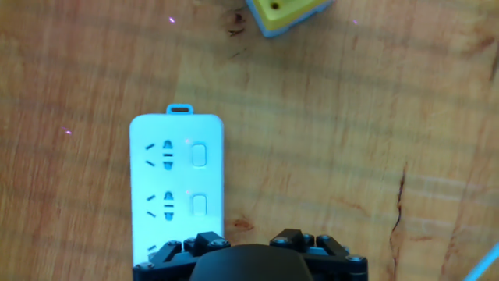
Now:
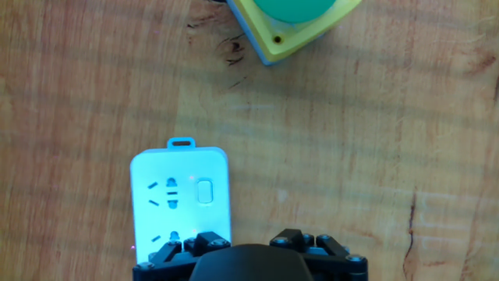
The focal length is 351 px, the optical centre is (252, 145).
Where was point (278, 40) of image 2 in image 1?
[276, 6]
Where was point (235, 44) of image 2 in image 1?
[237, 15]
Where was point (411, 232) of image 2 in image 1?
[399, 207]
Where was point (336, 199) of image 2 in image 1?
[328, 171]
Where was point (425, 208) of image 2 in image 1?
[415, 184]
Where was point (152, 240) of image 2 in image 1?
[147, 199]
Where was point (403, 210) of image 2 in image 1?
[392, 184]
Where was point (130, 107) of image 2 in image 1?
[132, 72]
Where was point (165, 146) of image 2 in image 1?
[164, 111]
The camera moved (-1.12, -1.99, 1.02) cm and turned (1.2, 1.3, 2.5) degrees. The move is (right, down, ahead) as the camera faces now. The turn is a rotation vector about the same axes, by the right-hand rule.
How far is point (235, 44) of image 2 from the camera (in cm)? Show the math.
Same point in image 1: (237, 15)
Lens distortion: small
Without the rotation = (237, 15) rotated by (-1.2, -1.3, -2.5) degrees = (224, 24)
Parallax in y = 24 − 44 = -20 px
Pixels from centre = 24 − 145 = -121 px
Depth = (focal length × move down − pixels from centre × move ahead) / parallax = (351 × (-1.99) − (-121) × 1.02) / (-20) = (-698.49 − (-123.42)) / (-20) = -575.07 / (-20) = 28.8 cm
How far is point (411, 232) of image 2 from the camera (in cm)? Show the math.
Same point in image 1: (399, 207)
Lens distortion: small
Without the rotation = (399, 207) rotated by (-1.2, -1.3, -2.5) degrees = (393, 208)
Parallax in y = 208 − 232 = -24 px
Pixels from centre = 208 − 145 = 63 px
Depth = (focal length × move down − pixels from centre × move ahead) / parallax = (351 × (-1.99) − 63 × 1.02) / (-24) = (-698.49 − 64.26) / (-24) = -762.75 / (-24) = 31.8 cm
